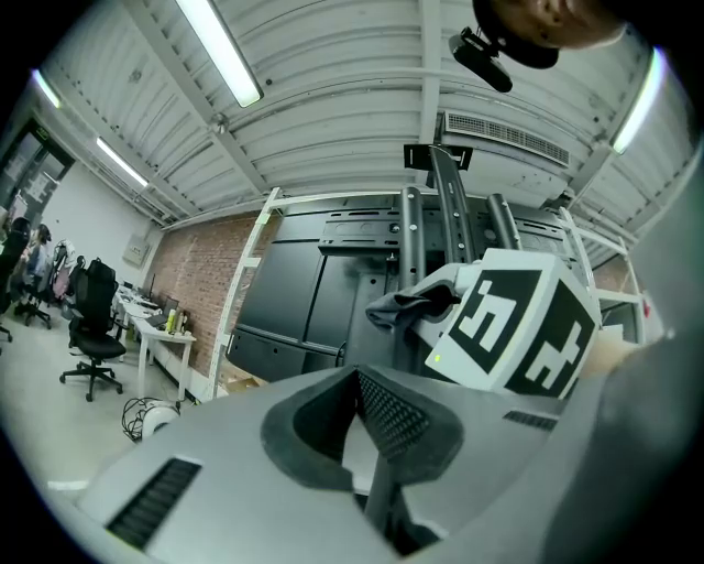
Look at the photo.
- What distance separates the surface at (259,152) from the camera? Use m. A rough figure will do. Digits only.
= 1.52
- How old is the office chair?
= I can't tell the chair's age from a photo.
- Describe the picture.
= A fisheye view from a gripper shows a second device with a black-and-white marker cube in front of a large black panel on a stand, with desks, office chairs and a brick wall to the left under a white ceiling with strip lights.
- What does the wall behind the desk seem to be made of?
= Reddish-brown brick.
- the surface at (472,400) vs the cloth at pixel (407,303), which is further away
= cloth at pixel (407,303)
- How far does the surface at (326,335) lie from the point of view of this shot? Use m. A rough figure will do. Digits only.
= 0.39
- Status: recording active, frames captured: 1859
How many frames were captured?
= 1859 frames.
